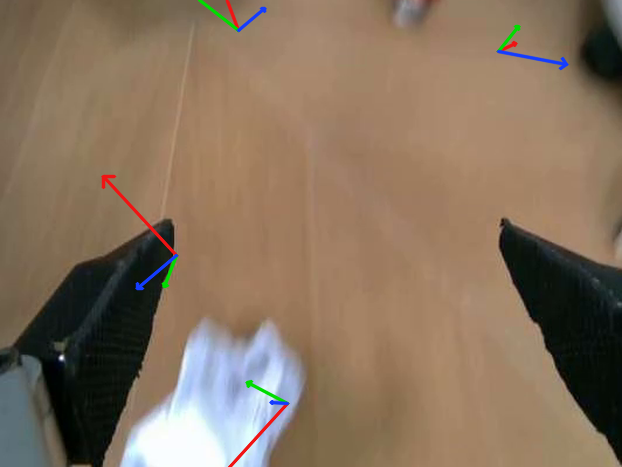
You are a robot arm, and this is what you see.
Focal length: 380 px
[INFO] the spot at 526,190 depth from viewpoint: 48.9 cm
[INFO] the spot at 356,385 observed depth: 34.8 cm
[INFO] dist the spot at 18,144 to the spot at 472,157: 54.3 cm
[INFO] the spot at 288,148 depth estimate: 46.0 cm
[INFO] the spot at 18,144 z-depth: 40.4 cm
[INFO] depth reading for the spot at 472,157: 50.0 cm
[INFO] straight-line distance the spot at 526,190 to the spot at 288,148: 30.4 cm
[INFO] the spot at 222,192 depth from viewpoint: 41.6 cm
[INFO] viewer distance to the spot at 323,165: 45.5 cm
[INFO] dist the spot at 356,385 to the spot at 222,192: 20.6 cm
